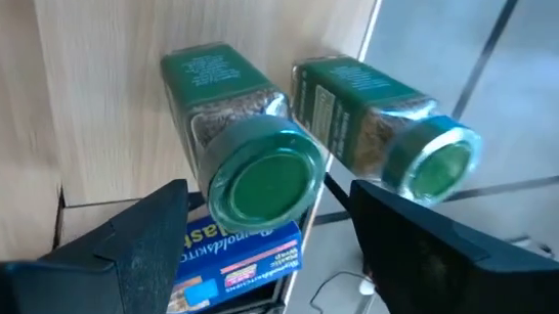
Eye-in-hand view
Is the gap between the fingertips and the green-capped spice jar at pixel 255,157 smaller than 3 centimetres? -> Yep.
